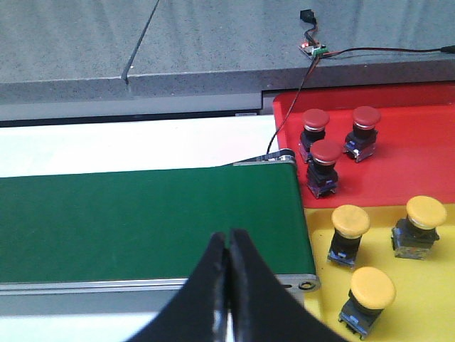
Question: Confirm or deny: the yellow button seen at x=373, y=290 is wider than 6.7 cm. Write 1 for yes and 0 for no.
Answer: 0

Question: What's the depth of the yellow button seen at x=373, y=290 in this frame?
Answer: 30.8 cm.

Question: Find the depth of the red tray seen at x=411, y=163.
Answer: Maybe 51.1 cm.

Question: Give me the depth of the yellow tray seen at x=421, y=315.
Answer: The depth is 36.2 cm.

